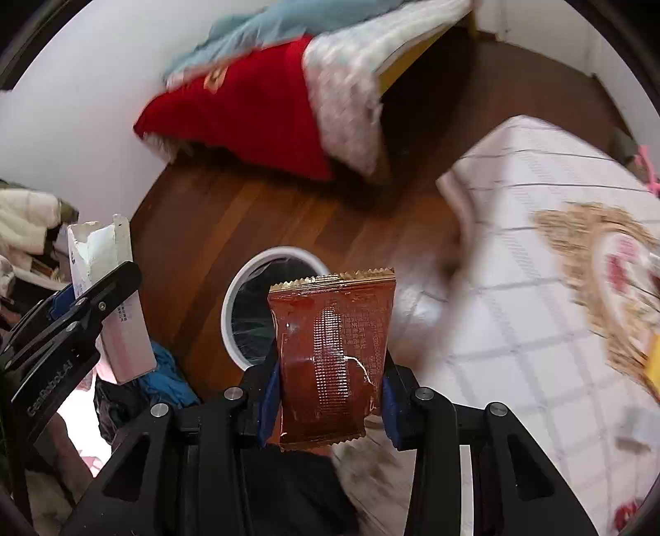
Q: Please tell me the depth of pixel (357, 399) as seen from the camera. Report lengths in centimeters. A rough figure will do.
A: 10 cm.
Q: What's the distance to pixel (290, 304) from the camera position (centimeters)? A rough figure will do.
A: 10 cm.
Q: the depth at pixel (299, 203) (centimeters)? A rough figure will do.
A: 87 cm.
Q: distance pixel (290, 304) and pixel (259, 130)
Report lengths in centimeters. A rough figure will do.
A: 79 cm.
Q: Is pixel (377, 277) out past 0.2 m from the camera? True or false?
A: False.
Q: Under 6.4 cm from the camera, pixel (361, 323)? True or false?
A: False.
